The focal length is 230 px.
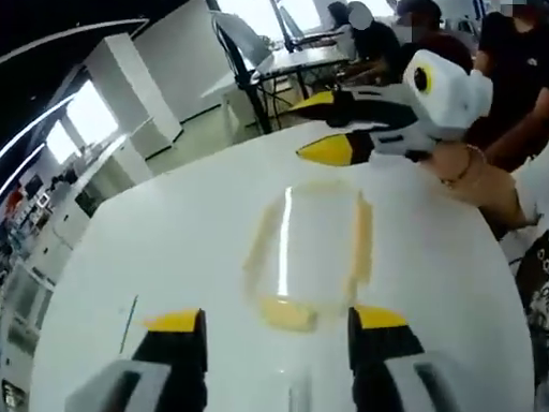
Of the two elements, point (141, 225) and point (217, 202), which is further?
point (141, 225)

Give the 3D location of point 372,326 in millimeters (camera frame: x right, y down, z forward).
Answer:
(42, 52, 81)

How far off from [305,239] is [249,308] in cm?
11.6

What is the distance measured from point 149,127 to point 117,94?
3.171 feet

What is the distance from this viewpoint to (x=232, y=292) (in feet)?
0.92

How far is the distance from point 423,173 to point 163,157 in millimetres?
3890

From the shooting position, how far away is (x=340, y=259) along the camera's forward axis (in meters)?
0.26

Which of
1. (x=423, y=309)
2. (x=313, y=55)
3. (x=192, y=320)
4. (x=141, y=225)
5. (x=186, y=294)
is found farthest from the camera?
(x=313, y=55)

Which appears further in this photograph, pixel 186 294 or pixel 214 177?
pixel 214 177

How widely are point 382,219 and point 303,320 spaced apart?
0.16m

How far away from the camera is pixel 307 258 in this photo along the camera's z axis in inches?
10.90

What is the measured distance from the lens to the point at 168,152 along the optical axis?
11.582ft

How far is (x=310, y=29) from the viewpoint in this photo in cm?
327.4

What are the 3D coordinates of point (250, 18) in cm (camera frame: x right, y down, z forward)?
(-43.8, -342.0, 307.1)

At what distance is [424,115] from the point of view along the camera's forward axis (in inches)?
6.58

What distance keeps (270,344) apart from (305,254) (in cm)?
12.0

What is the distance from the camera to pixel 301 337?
20.7 centimetres

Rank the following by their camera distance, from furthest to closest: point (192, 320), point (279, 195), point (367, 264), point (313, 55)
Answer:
point (313, 55) → point (279, 195) → point (367, 264) → point (192, 320)

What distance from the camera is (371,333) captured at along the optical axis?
77 mm

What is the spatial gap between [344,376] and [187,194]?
490mm

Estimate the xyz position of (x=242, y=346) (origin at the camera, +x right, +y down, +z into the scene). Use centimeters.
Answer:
(-3.6, 15.9, 22.0)

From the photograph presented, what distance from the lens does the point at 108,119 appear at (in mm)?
3633

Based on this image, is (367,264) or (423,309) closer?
(423,309)
